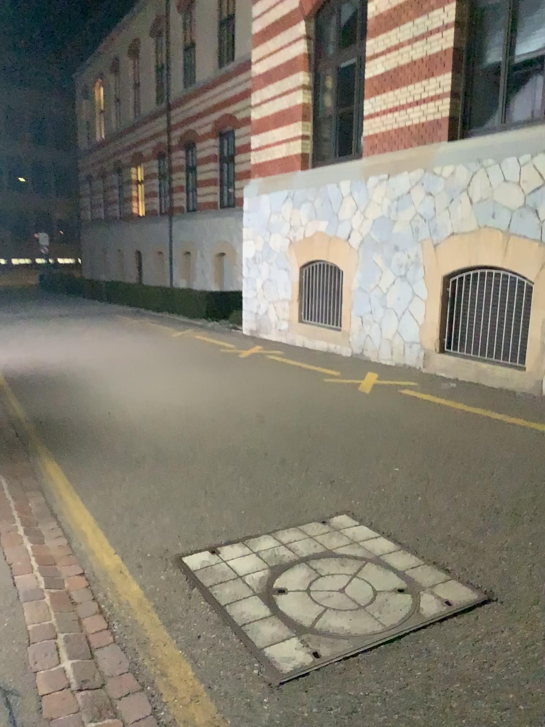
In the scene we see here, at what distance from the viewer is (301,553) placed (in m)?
3.06

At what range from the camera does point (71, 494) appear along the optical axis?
3939mm

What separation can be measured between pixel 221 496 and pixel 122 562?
95cm

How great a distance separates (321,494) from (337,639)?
152 centimetres

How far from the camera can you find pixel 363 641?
7.77ft

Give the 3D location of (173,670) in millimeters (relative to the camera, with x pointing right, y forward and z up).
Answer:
(-363, 2229, -1164)

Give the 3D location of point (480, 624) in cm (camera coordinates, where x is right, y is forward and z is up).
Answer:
(86, 249, -111)

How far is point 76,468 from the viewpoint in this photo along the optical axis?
440 centimetres

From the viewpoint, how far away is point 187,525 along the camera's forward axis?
346 cm

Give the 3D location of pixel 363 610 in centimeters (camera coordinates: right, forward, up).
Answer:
(39, 256, -109)

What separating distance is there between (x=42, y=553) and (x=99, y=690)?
3.76 feet

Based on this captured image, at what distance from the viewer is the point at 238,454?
468 centimetres

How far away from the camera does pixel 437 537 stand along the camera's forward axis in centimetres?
326

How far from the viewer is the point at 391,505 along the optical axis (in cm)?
369

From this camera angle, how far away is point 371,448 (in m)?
4.76

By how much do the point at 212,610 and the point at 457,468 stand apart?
7.62ft

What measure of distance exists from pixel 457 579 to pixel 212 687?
4.19 ft
